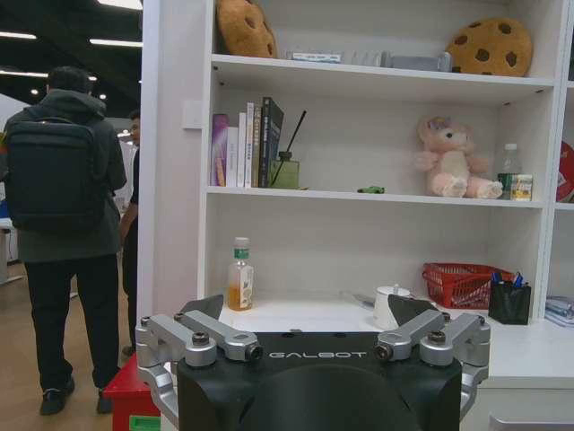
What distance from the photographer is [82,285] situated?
160.5cm

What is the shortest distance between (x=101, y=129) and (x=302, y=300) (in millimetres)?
1155

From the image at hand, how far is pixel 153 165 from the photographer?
1.168 meters

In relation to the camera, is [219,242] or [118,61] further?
[118,61]

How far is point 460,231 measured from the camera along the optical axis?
4.113 ft

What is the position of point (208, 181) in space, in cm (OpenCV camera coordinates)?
(-21.8, -10.6, 97.0)

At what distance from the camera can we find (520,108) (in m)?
1.117

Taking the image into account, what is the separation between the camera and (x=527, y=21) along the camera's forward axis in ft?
3.616

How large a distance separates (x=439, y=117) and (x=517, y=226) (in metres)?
0.432

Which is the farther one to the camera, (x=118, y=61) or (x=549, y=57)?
(x=118, y=61)

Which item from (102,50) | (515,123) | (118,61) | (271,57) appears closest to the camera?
(271,57)

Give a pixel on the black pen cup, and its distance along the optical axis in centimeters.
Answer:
(509, 303), 96.8 centimeters

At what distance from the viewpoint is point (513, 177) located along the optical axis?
107.6cm

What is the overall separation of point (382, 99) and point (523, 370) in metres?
0.866

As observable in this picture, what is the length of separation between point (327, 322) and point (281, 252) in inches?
14.64

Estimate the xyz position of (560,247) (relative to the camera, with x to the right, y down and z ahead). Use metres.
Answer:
(1.000, 0.098, 1.283)

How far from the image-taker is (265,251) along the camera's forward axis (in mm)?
1214

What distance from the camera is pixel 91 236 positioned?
1567mm

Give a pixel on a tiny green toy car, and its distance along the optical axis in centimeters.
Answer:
(370, 189), 106.3 centimeters
